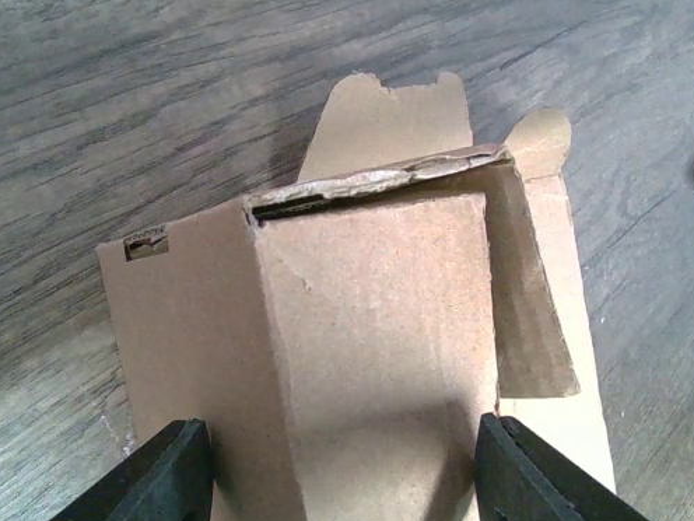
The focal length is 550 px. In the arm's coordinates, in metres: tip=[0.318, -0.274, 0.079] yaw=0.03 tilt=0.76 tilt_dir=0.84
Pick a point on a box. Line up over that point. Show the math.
Box: pixel (339, 320)
Spot straight below the gripper: (343, 451)
Error right in the picture ≈ -0.011 m
Error up in the picture ≈ 0.023 m
Picture right, in the arm's axes = (cos(yaw), sin(yaw)) = (cos(0.03), sin(0.03)) = (1.000, 0.030)
Picture up, in the arm's axes = (-sin(yaw), cos(yaw)) = (-0.030, 1.000)
Move = error right × picture right + error up × picture up = -0.011 × (1.000, 0.030) + 0.023 × (-0.030, 1.000) = (-0.012, 0.023) m
New position = tip + move = (0.318, -0.274) + (-0.012, 0.023) = (0.306, -0.251) m
Length of the move = √((-0.012)² + 0.023²) = 0.026 m
Lined up before moving (within 0.02 m)? 0.026 ≥ 0.02, so no
